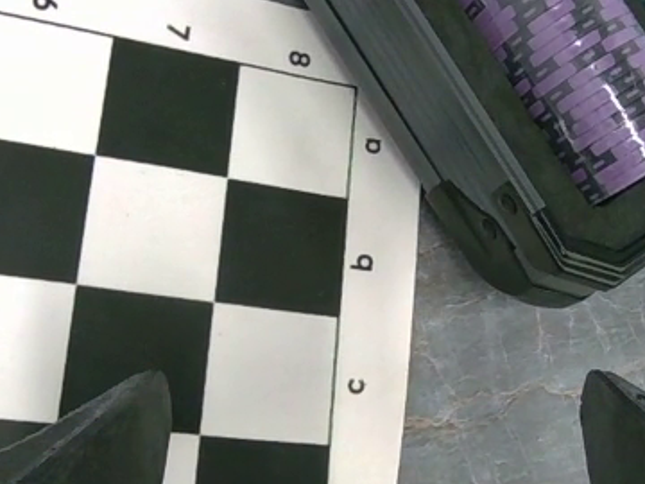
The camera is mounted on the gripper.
1. How far does the spot at (x=583, y=61) lie from the point of view of this shot? Answer in cm. Round it.
I'd say 19 cm.
2. From where this photo was taken, how far away is the spot at (x=404, y=438)? Answer in cm. Round it.
It's 23 cm away.
3. Give me the range from the camera to the spot at (x=384, y=104). Answer in cm. Round it.
23 cm from the camera.
4. Which has the larger distance to the camera, the spot at (x=613, y=438) or the spot at (x=183, y=334)?
I think the spot at (x=183, y=334).
